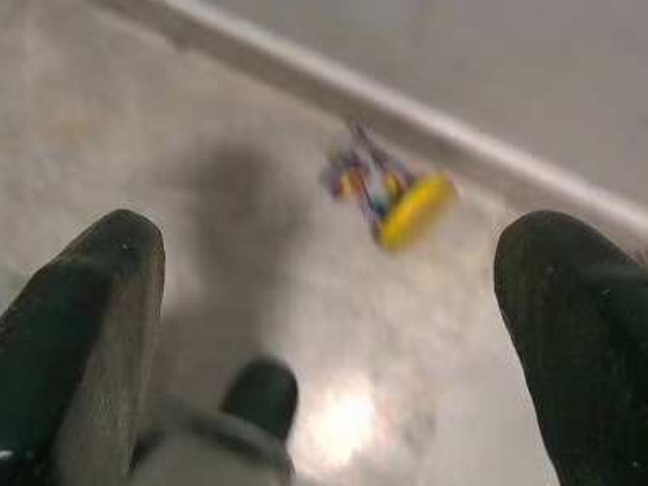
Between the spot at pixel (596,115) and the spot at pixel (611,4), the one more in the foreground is the spot at pixel (611,4).
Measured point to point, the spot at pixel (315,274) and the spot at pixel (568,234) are 59 centimetres apart.
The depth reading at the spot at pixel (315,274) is 68 centimetres.
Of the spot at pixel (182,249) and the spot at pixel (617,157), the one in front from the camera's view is the spot at pixel (617,157).
